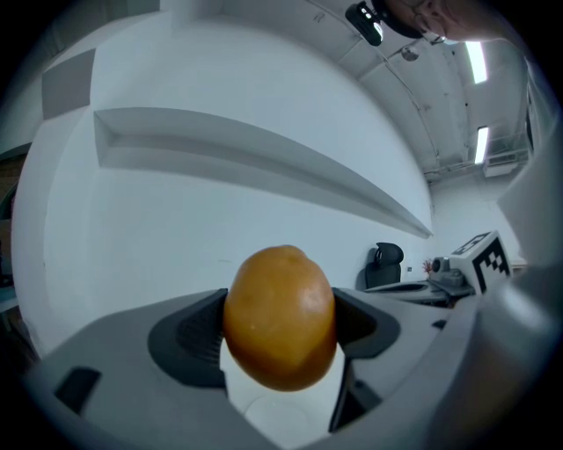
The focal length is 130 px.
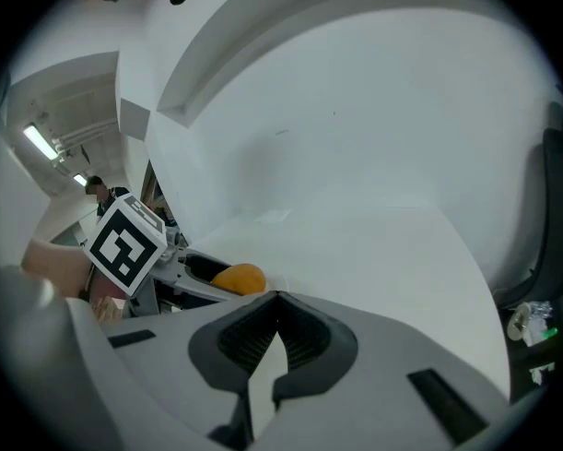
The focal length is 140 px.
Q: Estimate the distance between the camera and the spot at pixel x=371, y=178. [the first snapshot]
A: 63 centimetres
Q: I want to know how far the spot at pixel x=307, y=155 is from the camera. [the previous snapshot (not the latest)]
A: 49 centimetres
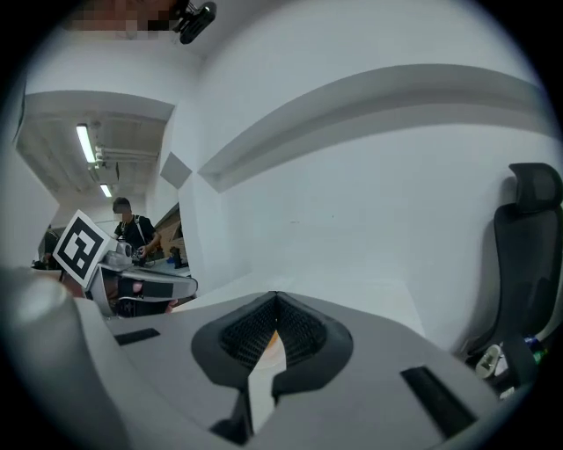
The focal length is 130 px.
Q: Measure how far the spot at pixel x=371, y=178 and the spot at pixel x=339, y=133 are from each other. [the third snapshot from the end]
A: 30 centimetres
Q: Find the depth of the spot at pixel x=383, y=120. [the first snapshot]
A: 104 centimetres
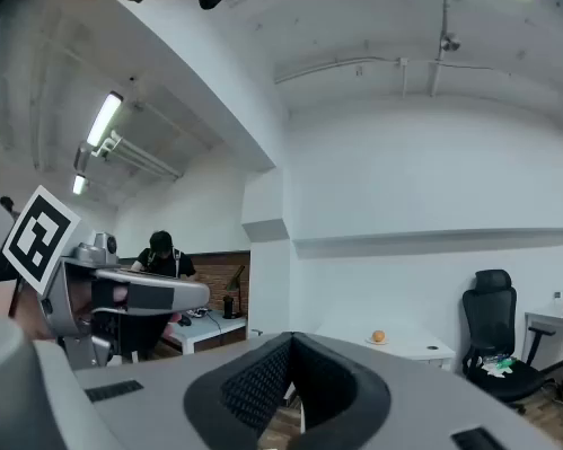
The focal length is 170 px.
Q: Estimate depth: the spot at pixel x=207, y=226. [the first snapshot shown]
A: 42 centimetres
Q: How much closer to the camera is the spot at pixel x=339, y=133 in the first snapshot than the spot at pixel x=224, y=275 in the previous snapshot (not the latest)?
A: 34 centimetres
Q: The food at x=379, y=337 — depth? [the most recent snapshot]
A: 75 centimetres
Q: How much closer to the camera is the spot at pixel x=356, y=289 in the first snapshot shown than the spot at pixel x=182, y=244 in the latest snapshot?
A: 137 centimetres
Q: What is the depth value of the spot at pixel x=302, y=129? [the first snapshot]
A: 43 centimetres
